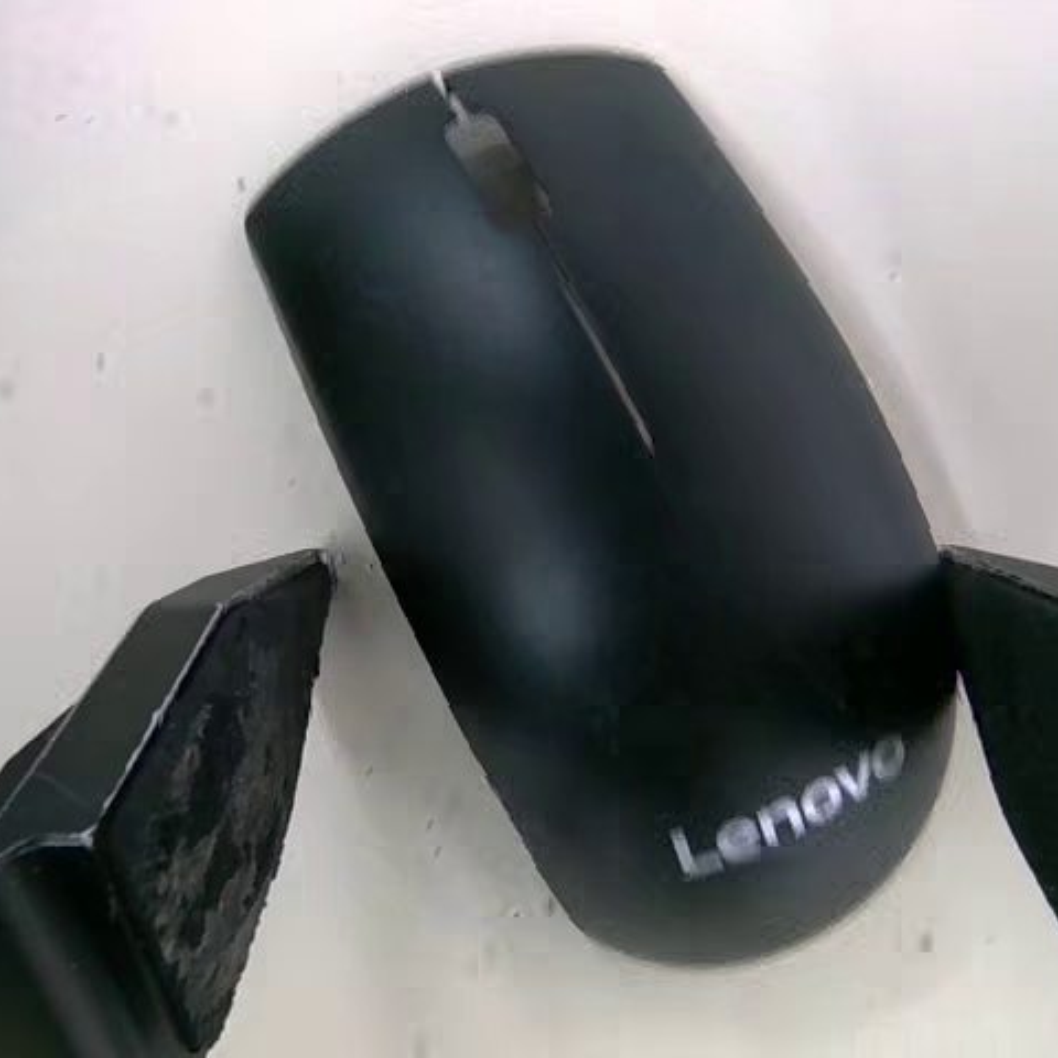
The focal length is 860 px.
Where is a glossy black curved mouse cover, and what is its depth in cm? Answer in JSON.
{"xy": [624, 472], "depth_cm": 9.0}
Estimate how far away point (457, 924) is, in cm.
9.9
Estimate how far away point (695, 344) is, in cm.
9.4
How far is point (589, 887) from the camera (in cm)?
8.9
